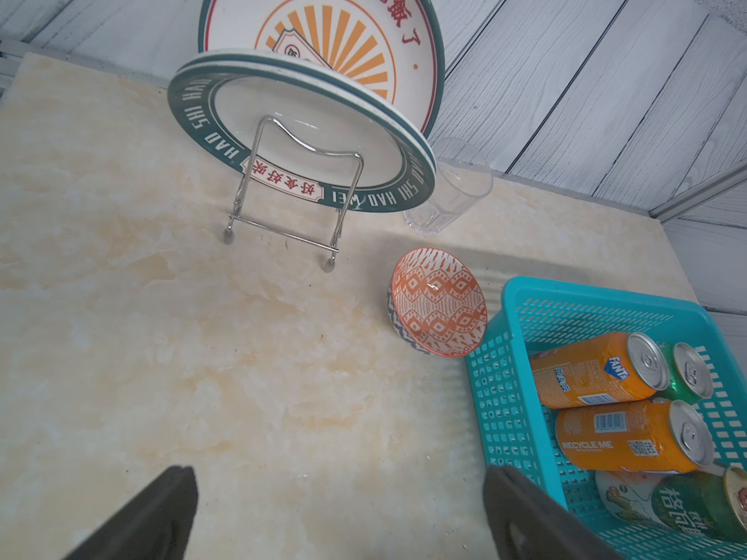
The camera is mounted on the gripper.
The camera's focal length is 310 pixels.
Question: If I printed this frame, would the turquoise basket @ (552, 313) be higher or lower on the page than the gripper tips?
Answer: higher

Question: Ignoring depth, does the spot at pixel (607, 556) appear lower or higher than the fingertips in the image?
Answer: lower

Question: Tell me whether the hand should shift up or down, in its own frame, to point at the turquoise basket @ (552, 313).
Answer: down

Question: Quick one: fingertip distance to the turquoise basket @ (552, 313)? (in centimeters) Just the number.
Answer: 35.8

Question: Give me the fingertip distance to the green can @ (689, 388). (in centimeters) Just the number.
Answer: 41.8

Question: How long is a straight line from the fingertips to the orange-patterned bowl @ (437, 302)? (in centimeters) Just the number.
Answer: 31.0

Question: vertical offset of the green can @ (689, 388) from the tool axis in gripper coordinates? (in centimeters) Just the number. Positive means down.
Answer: 12.8

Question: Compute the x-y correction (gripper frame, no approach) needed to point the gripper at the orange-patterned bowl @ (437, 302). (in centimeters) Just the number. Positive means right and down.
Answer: [12.7, 8.7]

